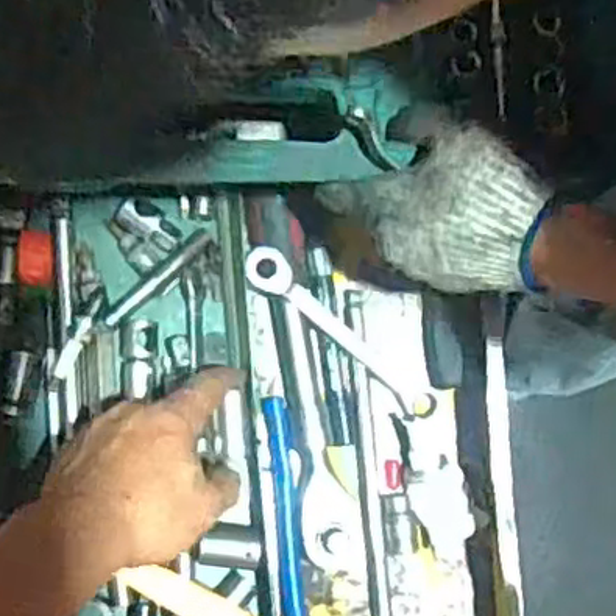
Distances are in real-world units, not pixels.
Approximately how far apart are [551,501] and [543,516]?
26 mm

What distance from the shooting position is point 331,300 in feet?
2.168

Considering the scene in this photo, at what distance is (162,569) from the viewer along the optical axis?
61.5cm

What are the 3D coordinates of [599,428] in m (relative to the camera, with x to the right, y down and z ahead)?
(0.421, 0.174, 1.413)

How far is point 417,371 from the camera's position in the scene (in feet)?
2.177

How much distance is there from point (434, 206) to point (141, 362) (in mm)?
228

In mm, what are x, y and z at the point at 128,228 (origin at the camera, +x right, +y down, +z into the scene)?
(-117, -52, 639)

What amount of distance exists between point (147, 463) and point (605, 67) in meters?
0.343

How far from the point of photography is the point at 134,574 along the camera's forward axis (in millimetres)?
612

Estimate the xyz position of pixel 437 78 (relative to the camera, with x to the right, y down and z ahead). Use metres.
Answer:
(0.074, -0.131, 0.575)

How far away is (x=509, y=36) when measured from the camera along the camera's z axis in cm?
57.4

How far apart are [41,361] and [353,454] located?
0.702 feet

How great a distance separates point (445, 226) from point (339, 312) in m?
0.158

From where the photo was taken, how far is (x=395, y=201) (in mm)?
521

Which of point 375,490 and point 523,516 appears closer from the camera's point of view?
point 375,490

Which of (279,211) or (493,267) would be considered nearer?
(493,267)

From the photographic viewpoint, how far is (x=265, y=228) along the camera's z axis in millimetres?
645

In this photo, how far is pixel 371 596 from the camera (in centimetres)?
64.4

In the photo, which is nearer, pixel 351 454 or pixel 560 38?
pixel 560 38

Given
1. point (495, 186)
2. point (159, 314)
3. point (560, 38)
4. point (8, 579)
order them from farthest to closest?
point (159, 314) > point (560, 38) > point (495, 186) > point (8, 579)

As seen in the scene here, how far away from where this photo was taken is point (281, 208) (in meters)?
0.643

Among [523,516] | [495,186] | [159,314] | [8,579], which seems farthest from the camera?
[523,516]

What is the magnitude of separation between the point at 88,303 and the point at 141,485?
166mm
